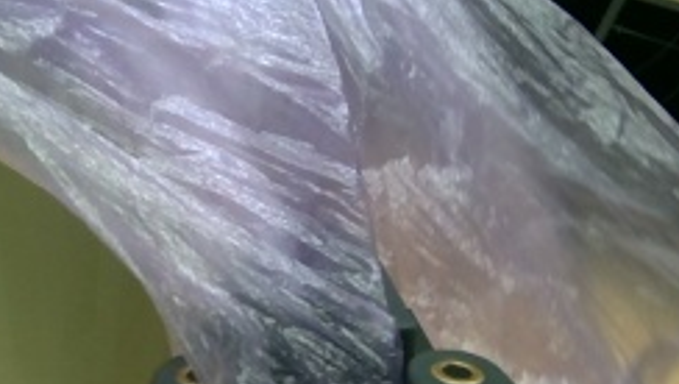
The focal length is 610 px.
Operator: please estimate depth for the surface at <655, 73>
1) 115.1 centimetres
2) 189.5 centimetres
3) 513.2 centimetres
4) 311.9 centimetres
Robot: 2) 189.5 centimetres
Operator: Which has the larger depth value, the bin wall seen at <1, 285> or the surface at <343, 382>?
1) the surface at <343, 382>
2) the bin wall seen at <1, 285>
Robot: 2) the bin wall seen at <1, 285>
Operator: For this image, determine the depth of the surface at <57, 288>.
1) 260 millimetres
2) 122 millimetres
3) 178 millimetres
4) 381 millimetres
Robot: 3) 178 millimetres
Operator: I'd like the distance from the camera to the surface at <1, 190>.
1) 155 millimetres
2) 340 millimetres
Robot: 1) 155 millimetres
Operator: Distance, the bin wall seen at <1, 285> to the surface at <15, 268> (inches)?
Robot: 0.4 inches
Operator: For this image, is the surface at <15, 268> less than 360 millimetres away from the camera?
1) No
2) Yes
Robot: 2) Yes
